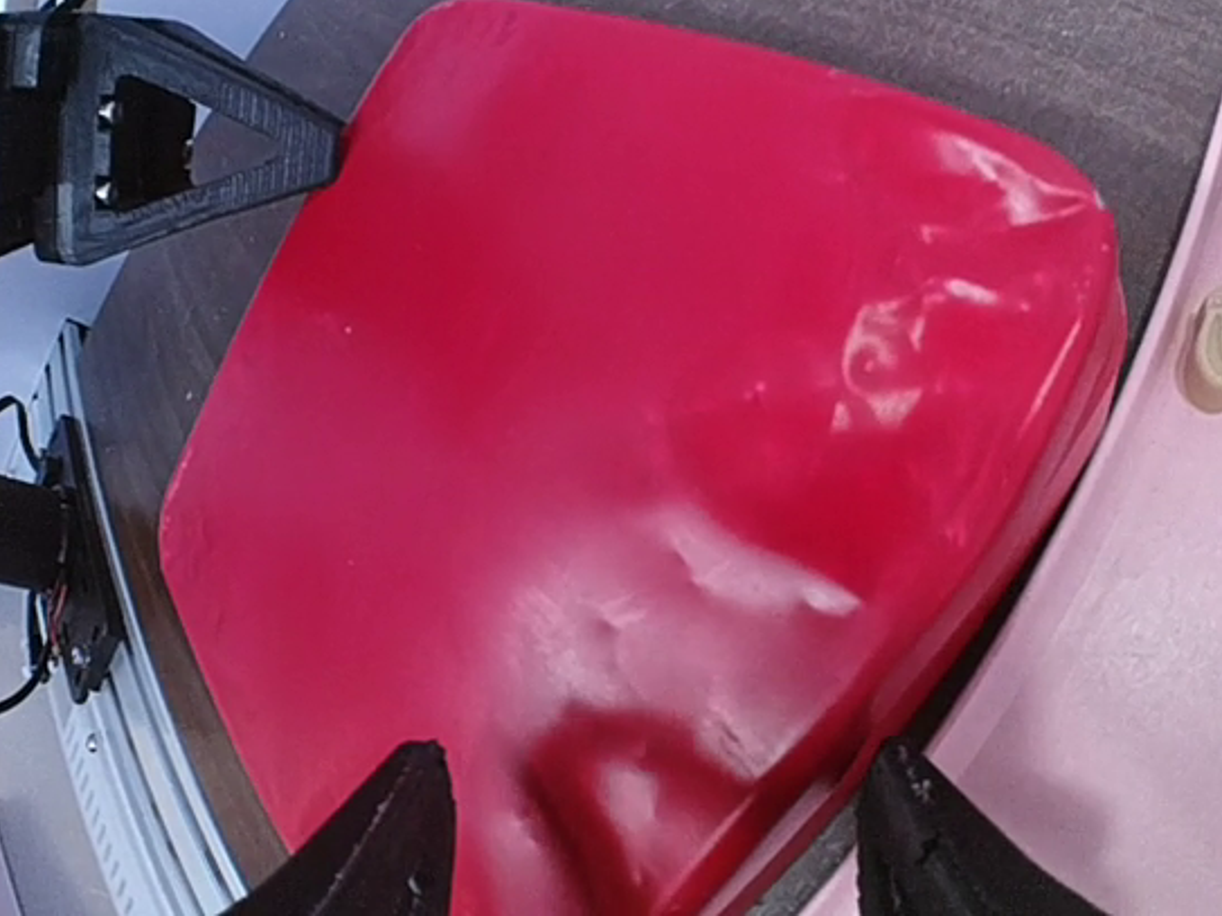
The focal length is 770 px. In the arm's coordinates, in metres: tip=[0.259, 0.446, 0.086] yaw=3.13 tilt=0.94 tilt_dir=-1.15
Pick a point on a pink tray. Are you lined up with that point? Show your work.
Pink tray: at (1151, 725)
Where the gripper would land if it went straight down: (651, 780)
Error right in the picture ≈ 0.070 m
Error up in the picture ≈ -0.005 m (measured parallel to the ground, though from here the point appears above the landing spot)
Picture right, in the arm's axes = (cos(yaw), sin(yaw)) = (cos(3.13), sin(3.13)) = (-1.000, 0.012)
Picture up, in the arm's axes = (-sin(yaw), cos(yaw)) = (-0.012, -1.000)
Move = error right × picture right + error up × picture up = 0.070 × (-1.000, 0.012) + (-0.005) × (-0.012, -1.000) = (-0.070, 0.006) m
Target = tip + move = (0.259, 0.446) + (-0.070, 0.006) = (0.189, 0.452) m
Distance to move = √((-0.070)² + 0.006²) = 0.070 m
Lined up (within 0.02 m)? 0.070 ≥ 0.02, so no
